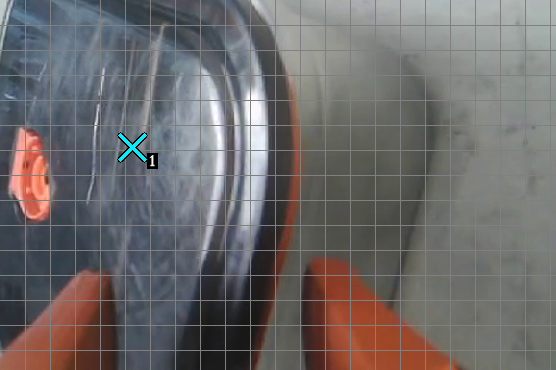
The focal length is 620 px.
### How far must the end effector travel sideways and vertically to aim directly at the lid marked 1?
The offset is 19 mm to the left and 19 mm up.

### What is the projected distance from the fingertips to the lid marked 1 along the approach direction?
44 mm more.

